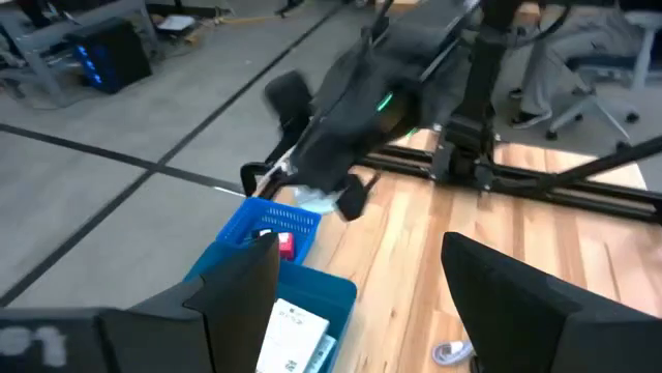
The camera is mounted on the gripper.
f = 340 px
camera-to-surface at <134, 40> distance: 2.90m
the surface at <246, 140> observed depth: 2.29m
true distance the surface at <246, 140> to the surface at <191, 183>: 0.49m
the surface at <152, 16> z-depth: 3.99m
the surface at <72, 298> depth (from camera): 1.48m
distant one of the surface at <191, 183>, the surface at <342, 319>: the surface at <191, 183>
the surface at <72, 298> ↔ the surface at <227, 245> distance: 1.41m
the surface at <227, 245> camera depth: 0.55m
